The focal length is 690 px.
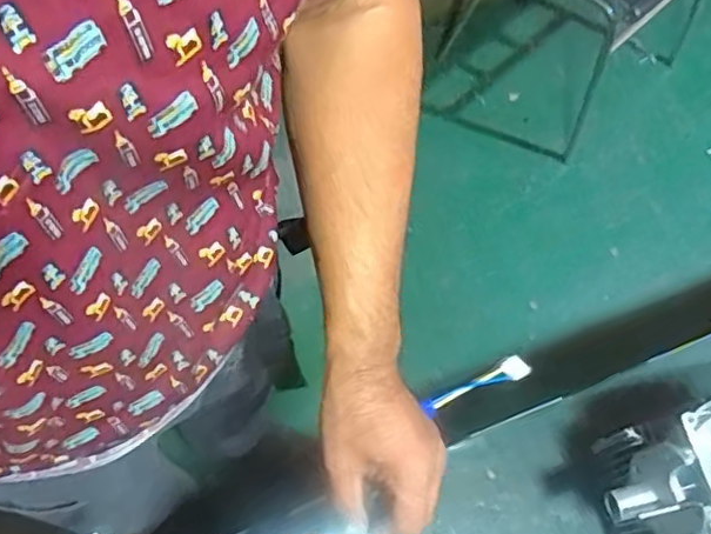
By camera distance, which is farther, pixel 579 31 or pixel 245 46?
pixel 579 31

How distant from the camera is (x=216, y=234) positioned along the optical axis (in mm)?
355

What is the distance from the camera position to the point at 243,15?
27.4 centimetres

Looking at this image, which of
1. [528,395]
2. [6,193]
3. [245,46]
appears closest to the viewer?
[6,193]

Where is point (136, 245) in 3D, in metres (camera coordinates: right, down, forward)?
(-0.100, -0.009, 0.312)

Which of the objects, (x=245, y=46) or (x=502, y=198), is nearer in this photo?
(x=245, y=46)

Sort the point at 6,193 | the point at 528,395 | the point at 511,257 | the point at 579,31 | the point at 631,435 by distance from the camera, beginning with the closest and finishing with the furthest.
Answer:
the point at 6,193, the point at 631,435, the point at 528,395, the point at 511,257, the point at 579,31

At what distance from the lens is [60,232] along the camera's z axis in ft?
0.835

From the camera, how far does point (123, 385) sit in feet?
1.157

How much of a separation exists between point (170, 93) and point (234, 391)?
0.607 meters

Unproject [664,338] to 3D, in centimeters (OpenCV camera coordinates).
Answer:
(66.6, 16.1, 154.4)

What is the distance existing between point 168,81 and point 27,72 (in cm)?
5.4

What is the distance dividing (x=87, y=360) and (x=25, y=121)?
0.136 metres

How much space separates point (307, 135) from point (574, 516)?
467mm

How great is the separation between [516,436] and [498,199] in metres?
1.036

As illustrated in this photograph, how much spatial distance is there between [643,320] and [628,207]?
28.4 centimetres

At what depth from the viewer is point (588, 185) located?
1708 mm

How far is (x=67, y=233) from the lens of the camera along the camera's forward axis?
0.259 metres

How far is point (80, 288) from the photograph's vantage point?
27.9 centimetres

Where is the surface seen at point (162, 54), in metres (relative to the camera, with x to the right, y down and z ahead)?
(-0.067, -0.072, 0.245)

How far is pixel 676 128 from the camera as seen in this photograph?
5.791ft

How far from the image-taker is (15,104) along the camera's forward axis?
211 millimetres

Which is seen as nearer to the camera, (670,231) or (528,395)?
(528,395)
